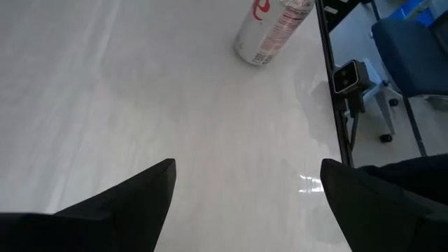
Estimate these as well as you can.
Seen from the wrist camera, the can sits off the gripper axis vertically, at 8.7 cm up.
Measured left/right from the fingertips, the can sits 4.8 cm to the right.
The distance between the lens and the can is 26.2 cm.
